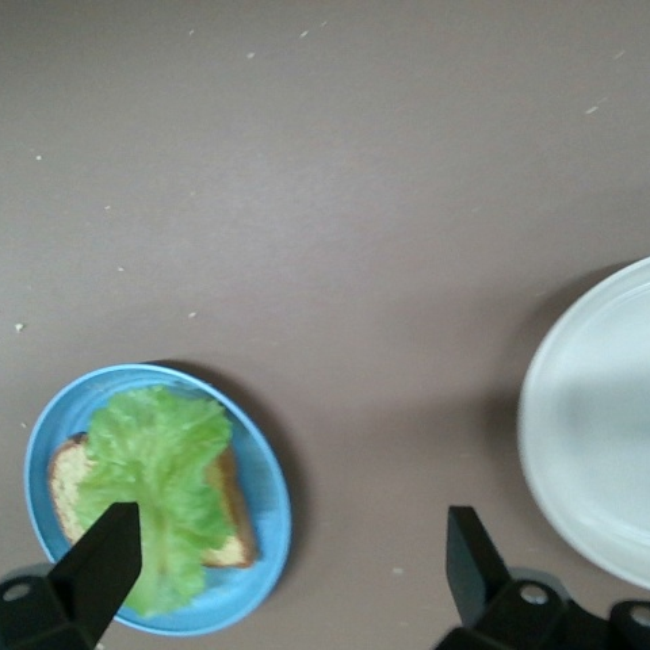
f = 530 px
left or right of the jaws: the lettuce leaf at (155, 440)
left
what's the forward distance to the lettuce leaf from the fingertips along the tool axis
16.9 cm
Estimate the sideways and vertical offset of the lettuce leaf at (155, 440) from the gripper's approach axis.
10.2 cm left; 3.3 cm down
